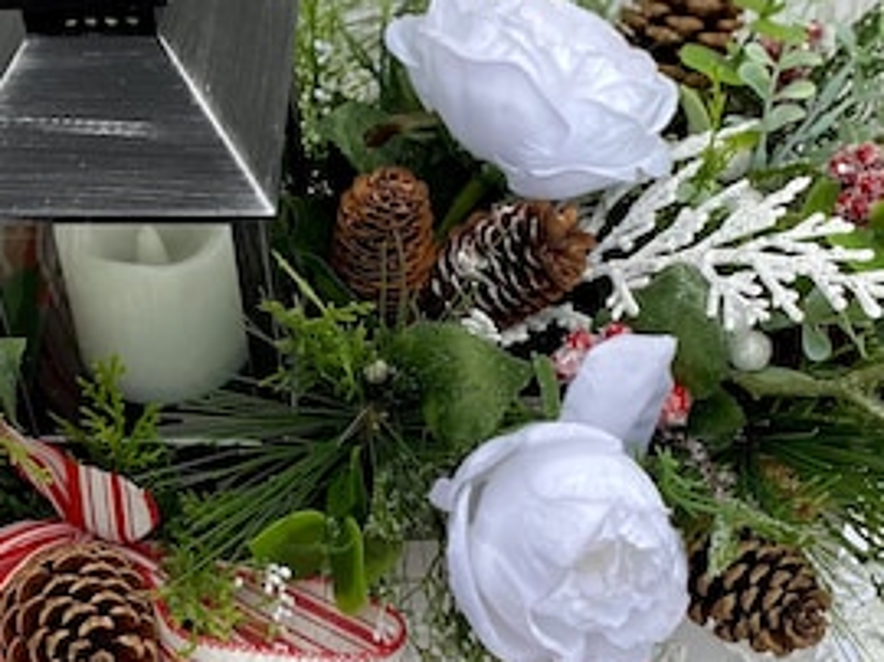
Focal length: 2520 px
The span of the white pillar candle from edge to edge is 0.064 meters.
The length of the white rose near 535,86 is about 0.098 meters.
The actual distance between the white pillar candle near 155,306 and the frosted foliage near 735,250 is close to 0.193 meters.
